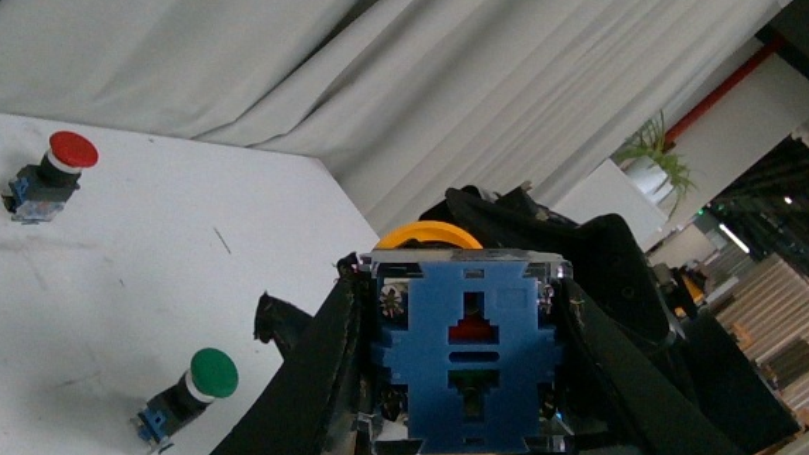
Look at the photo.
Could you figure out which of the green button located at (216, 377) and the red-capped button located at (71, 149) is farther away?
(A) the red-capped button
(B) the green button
A
